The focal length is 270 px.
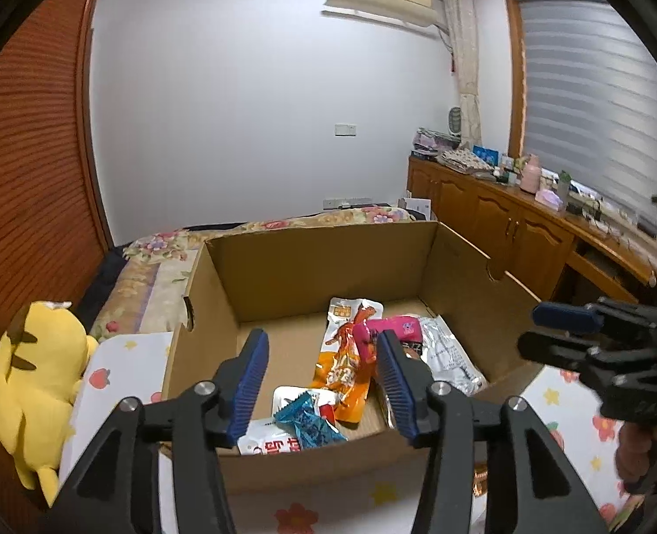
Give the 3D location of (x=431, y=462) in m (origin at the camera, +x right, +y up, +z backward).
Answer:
(0.026, -0.049, -0.051)

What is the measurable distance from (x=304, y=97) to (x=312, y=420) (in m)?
1.99

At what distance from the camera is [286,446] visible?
0.607ft

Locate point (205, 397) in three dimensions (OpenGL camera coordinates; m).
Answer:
(-0.038, -0.041, -0.072)

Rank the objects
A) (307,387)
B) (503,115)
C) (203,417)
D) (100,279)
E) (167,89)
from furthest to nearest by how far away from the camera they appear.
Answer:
(503,115) → (167,89) → (100,279) → (307,387) → (203,417)

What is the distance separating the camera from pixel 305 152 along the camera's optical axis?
1883mm

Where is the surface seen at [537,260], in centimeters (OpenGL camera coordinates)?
(109.1, 3.3, -109.8)

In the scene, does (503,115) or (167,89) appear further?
(503,115)

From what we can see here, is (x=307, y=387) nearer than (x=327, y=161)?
Yes

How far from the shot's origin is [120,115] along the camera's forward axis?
126.5 centimetres

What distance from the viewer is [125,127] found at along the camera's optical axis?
133.2 centimetres

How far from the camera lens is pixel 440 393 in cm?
7.1

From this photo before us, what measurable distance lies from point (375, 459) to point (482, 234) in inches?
65.54

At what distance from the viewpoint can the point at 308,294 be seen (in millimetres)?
345

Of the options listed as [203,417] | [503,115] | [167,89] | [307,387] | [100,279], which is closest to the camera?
[203,417]

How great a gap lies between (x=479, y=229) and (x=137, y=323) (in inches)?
70.38

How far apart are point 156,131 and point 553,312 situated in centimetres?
213.9

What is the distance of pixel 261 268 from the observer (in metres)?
0.31

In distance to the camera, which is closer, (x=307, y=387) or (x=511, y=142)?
(x=307, y=387)

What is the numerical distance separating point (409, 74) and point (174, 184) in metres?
2.05

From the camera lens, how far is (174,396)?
0.403 ft

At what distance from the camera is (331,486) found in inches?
6.68

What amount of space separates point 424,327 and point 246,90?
6.200 ft
